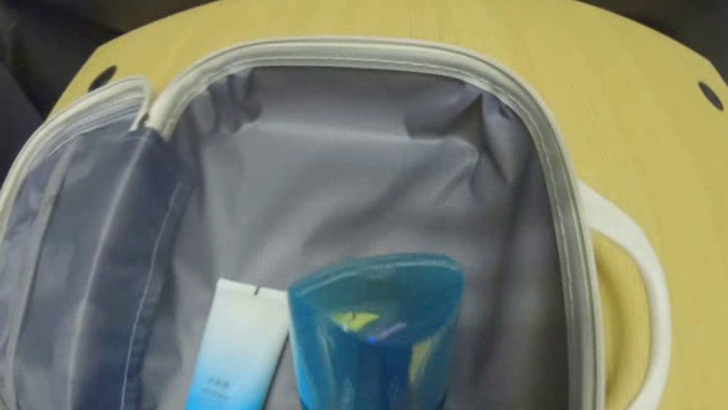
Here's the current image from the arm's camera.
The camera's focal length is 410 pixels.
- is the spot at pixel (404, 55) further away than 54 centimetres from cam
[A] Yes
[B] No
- B
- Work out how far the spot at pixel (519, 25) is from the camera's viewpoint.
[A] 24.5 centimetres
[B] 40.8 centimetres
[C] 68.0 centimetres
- B
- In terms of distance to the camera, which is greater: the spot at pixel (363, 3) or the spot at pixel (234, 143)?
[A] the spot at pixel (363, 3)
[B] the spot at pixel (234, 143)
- A
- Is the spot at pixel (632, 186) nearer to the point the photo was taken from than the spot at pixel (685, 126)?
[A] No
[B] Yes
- B
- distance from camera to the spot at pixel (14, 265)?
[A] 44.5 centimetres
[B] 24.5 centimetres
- B
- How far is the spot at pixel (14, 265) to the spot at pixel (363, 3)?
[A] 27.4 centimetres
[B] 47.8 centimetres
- B
